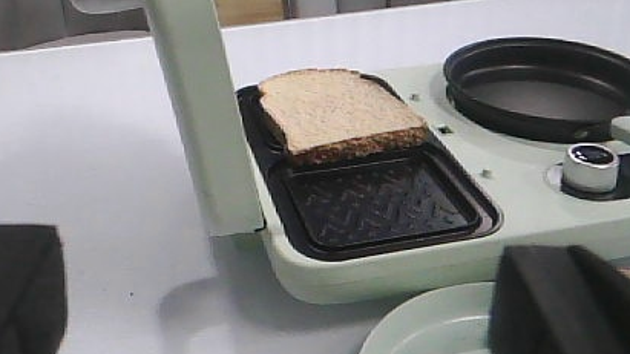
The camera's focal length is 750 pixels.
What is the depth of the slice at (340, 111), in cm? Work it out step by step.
Real span ≈ 10.6 cm
Endpoints: (268, 122), (403, 103)
Span in the image = √((403 − 268)² + (122 − 103)²) = 136 px
Depth = focal length × real span ÷ span in the image = 750 × 10.6 ÷ 136 = 58.5 cm
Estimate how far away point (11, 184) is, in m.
0.628
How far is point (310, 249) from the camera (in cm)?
44.4
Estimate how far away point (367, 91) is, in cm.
60.1
